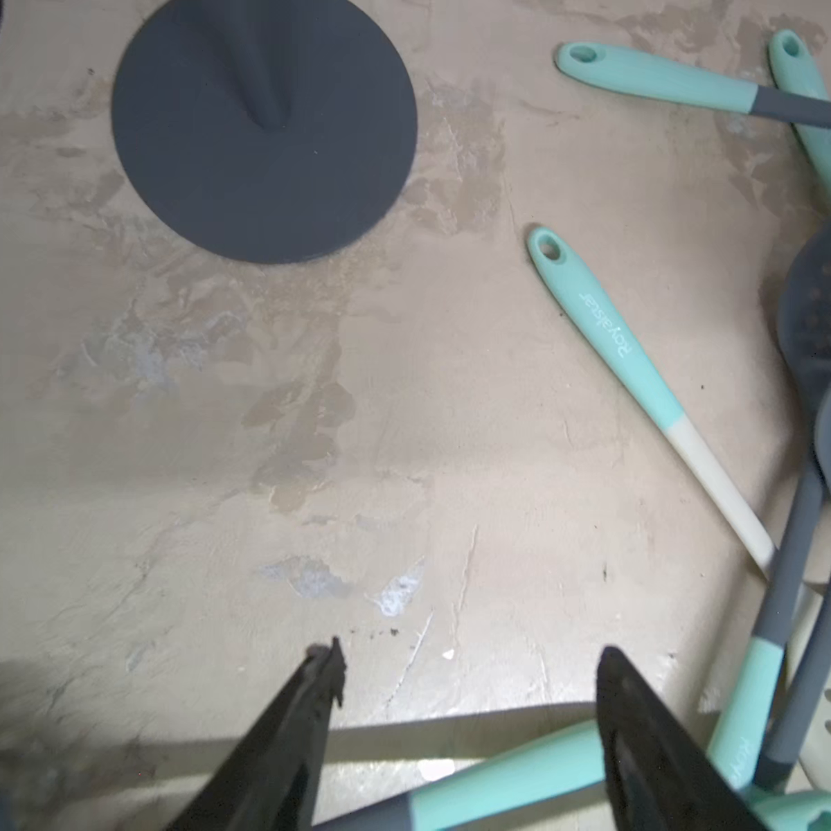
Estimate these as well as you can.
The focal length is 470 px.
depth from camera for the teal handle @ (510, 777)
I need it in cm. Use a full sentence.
Judging by eye, the teal handle @ (510, 777) is 18.6 cm from the camera.
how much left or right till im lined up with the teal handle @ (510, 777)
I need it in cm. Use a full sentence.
The lateral shift required before the jaws line up with the teal handle @ (510, 777) is 1.7 cm right.
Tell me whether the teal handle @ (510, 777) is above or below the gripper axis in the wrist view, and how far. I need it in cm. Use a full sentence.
The gripper's vertical error to the teal handle @ (510, 777), expressed in its own frame, is 12.1 cm down.
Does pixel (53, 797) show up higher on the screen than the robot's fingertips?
No.
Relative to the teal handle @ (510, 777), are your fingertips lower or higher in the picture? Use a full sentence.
In the picture, the fingertips appear higher than the teal handle @ (510, 777).
